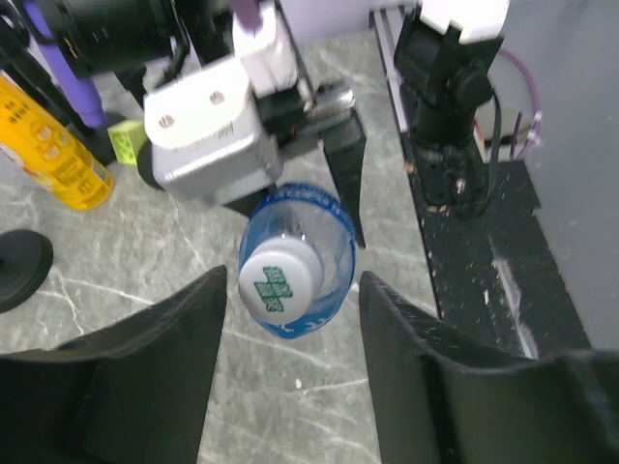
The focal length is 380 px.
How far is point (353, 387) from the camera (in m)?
0.332
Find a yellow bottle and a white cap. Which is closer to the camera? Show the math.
Yellow bottle: pixel (35, 140), depth ~ 39.4 cm
White cap: pixel (282, 275), depth ~ 13.8 cm
Depths: 13.8 < 39.4
Answer: white cap
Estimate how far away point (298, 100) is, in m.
0.127
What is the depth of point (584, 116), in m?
0.434
